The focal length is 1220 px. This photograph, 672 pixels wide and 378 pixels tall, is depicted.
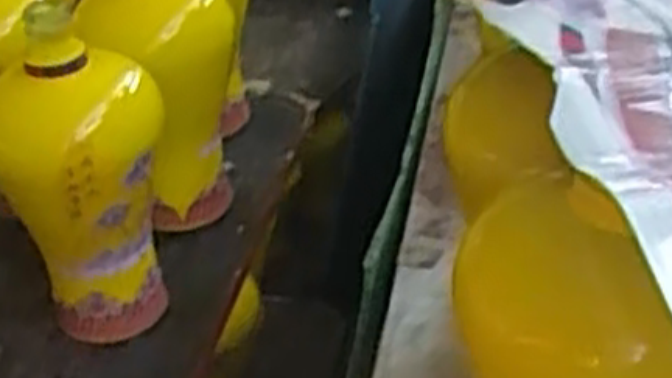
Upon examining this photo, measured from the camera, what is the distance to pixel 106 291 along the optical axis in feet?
2.299

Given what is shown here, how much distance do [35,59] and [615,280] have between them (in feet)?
1.158

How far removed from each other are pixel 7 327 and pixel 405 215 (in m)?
0.254

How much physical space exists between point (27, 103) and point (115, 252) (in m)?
0.100

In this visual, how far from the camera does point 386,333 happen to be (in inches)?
24.35

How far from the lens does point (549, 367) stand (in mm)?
399

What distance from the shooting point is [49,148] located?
0.630 meters

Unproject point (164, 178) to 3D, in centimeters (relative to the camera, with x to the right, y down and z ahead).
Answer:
(-11.1, -0.7, 78.1)

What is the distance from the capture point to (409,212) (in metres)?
0.689

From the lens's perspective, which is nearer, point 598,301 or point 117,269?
point 598,301

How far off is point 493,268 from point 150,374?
37.8cm

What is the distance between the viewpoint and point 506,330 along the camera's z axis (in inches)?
15.95

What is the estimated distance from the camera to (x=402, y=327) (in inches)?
24.29

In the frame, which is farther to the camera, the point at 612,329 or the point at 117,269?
the point at 117,269

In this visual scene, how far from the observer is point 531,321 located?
1.297ft

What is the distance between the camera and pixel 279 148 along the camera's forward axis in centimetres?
88.1

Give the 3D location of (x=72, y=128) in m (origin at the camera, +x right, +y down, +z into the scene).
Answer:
(-0.137, -0.031, 0.624)

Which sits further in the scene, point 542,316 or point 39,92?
point 39,92

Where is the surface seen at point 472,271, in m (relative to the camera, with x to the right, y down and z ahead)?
(0.046, 0.028, 0.422)

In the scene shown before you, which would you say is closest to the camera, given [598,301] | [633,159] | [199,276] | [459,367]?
[633,159]

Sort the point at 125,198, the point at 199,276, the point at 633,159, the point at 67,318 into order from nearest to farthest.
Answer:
the point at 633,159 < the point at 125,198 < the point at 67,318 < the point at 199,276

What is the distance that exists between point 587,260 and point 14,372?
416mm
